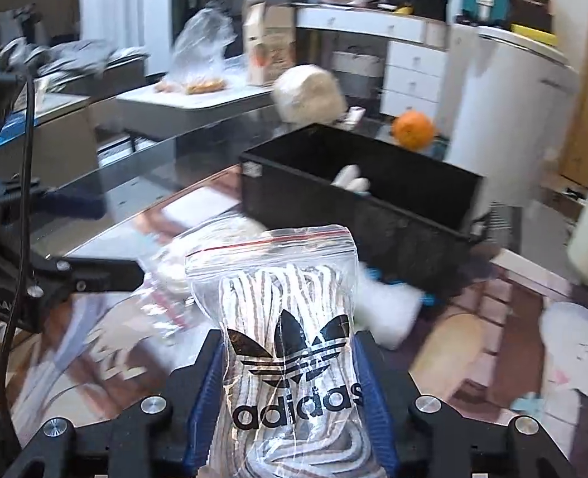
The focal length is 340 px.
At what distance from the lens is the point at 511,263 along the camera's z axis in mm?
287

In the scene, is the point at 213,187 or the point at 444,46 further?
the point at 444,46

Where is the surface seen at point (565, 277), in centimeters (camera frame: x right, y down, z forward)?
(28.9, 3.7, 27.7)

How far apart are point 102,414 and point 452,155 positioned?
0.498 m

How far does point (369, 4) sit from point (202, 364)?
2290 millimetres

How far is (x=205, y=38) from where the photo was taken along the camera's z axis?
1.081 metres

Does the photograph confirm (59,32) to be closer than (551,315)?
No

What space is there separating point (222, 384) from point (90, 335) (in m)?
0.154

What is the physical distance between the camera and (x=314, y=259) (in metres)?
0.137

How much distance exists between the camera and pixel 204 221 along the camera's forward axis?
0.310 metres

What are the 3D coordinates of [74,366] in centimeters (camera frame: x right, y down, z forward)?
(-14.0, 8.0, 17.4)

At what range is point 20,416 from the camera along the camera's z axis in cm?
13.7

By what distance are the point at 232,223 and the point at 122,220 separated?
12.7 cm

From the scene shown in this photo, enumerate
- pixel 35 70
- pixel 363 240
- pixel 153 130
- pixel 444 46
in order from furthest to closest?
pixel 444 46 > pixel 35 70 > pixel 153 130 > pixel 363 240

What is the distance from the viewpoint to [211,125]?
21.88 inches

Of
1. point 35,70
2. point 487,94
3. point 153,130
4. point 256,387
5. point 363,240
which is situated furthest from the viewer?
point 35,70

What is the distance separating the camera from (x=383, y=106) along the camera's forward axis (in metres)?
1.998

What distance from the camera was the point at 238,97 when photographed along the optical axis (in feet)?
3.538

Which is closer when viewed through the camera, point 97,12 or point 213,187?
point 213,187

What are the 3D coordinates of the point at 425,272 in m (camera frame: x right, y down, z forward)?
(0.085, 0.021, 0.209)

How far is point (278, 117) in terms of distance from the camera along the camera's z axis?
0.603 meters

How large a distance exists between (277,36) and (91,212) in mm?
1207

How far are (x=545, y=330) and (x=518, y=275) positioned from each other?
7.0 centimetres
